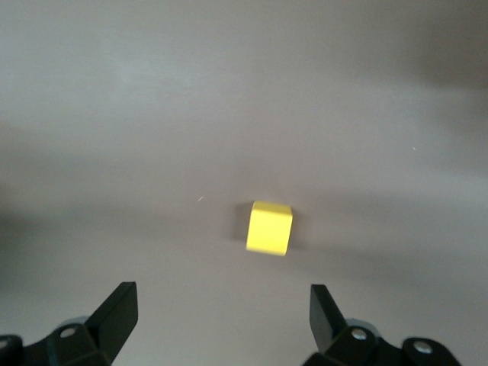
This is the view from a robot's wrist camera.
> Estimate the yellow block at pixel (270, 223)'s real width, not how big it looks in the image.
5.0 centimetres
